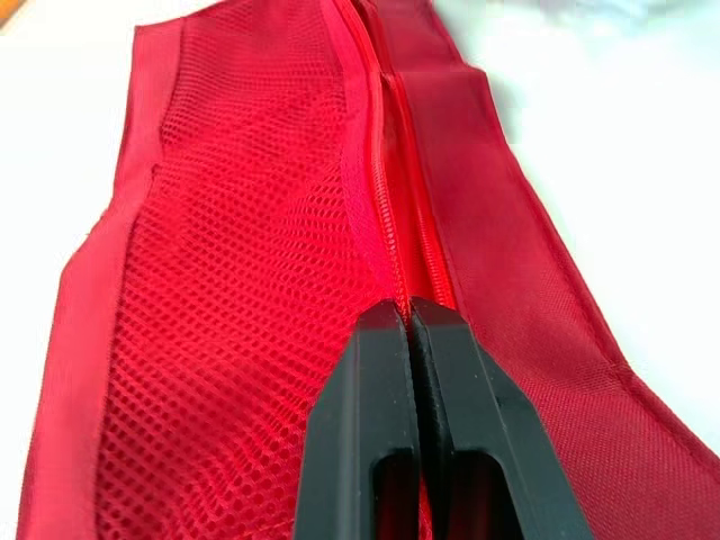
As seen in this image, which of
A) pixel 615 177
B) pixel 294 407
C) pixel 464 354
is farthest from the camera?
pixel 615 177

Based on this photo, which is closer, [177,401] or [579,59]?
[177,401]

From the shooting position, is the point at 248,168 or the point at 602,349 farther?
the point at 248,168

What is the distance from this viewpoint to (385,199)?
12.0 cm

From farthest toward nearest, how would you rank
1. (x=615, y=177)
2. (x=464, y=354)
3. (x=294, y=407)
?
(x=615, y=177)
(x=294, y=407)
(x=464, y=354)

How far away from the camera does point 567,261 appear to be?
12.7cm

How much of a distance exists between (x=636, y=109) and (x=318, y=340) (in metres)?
0.133

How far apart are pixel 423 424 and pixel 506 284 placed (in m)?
0.071

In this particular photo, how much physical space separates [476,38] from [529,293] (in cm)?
12.3

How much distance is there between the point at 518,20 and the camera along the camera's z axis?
0.188m

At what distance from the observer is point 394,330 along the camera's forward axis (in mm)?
75

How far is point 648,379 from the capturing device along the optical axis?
0.104 m

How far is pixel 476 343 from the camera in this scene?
71 mm

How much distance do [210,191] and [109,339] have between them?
60 mm

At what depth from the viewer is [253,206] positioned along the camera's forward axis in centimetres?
14.8

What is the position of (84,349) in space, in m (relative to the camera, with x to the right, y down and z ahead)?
(-0.090, 0.025, 0.140)

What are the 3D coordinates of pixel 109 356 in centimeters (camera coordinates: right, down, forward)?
(-7.8, 2.6, 13.3)

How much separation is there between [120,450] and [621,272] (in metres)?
0.145

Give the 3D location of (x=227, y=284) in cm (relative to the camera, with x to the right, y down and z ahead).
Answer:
(-4.2, 0.4, 13.6)

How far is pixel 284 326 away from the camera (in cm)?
12.2

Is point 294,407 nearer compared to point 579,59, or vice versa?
point 294,407

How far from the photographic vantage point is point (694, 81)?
15.0cm
